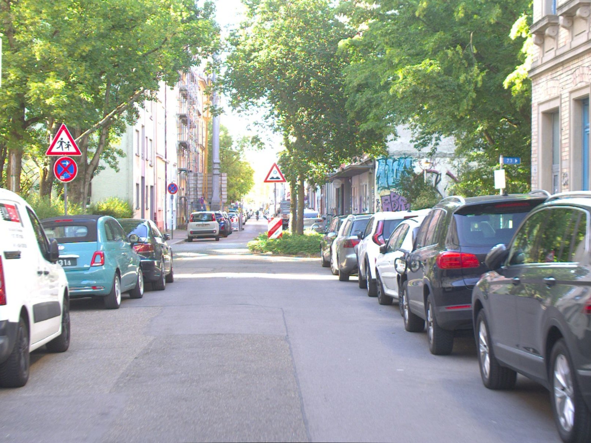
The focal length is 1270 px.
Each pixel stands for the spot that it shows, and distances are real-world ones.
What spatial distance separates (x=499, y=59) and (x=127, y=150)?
2616cm

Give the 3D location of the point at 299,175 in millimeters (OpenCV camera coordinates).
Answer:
(119, -1594, 44578)

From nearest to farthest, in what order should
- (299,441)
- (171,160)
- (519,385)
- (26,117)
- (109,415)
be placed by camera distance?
(299,441)
(109,415)
(519,385)
(26,117)
(171,160)

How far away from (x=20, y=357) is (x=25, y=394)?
0.43 meters

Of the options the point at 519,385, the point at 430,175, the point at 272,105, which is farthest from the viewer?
the point at 430,175

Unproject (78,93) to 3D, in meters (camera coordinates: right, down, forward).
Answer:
(-5.54, -3.27, 32.33)

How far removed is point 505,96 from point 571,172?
7.85 meters

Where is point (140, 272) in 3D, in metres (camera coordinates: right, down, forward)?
(-2.57, 0.84, 21.04)

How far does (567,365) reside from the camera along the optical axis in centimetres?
829

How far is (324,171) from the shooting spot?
146 ft

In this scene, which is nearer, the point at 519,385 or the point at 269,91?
the point at 519,385

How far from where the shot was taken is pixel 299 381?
11521mm

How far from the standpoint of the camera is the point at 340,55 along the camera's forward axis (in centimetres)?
4265

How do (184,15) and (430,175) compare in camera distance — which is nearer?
(184,15)

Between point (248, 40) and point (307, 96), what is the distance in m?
9.09

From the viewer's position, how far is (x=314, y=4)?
43470mm

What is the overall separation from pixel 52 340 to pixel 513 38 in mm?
21101

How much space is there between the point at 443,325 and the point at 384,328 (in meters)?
3.70

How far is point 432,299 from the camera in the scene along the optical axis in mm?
14034

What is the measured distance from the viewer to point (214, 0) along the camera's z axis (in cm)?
5176

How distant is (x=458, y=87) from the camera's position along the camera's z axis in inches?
1187

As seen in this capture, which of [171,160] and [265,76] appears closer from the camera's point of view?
[265,76]

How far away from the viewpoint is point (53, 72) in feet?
110
